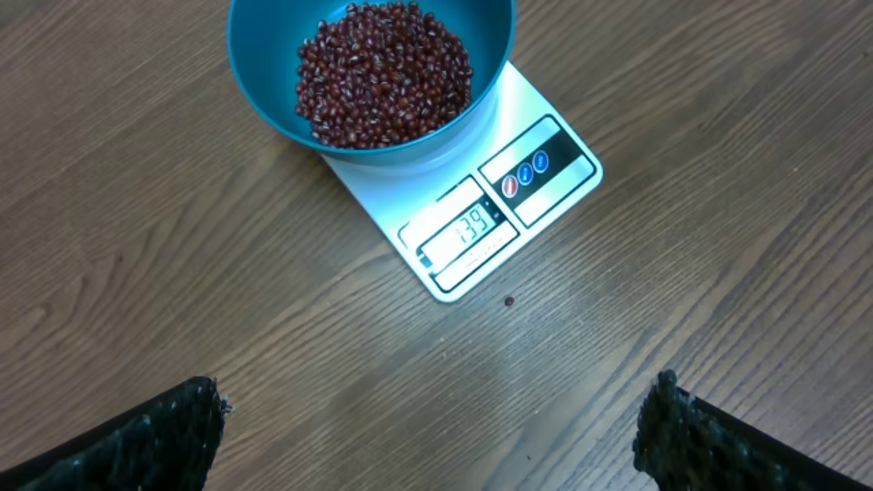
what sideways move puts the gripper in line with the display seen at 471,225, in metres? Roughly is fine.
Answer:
right 0.02 m
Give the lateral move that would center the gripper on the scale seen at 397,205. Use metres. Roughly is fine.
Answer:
left 0.03 m
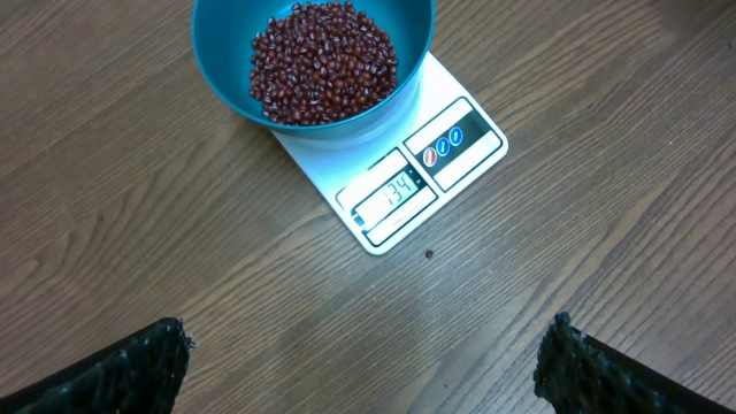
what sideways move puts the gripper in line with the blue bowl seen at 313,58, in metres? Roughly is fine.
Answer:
left 0.04 m
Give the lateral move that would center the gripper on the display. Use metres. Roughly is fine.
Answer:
right 0.02 m
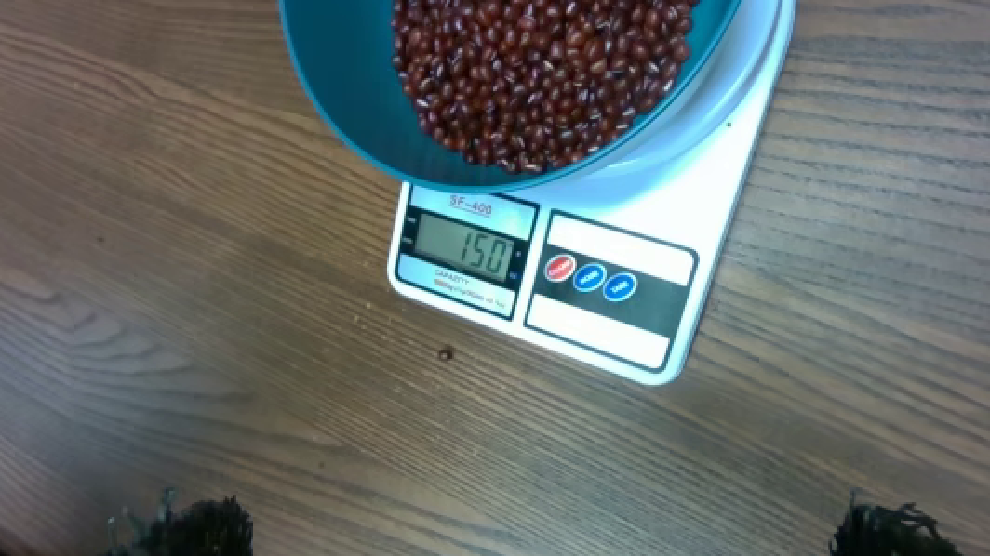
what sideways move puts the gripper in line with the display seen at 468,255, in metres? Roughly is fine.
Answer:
left 0.04 m
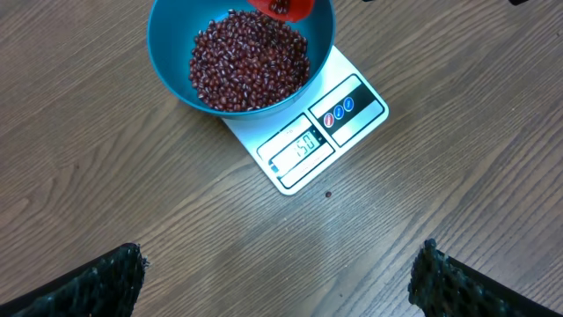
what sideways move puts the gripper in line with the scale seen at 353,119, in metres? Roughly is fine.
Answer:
right 0.08 m
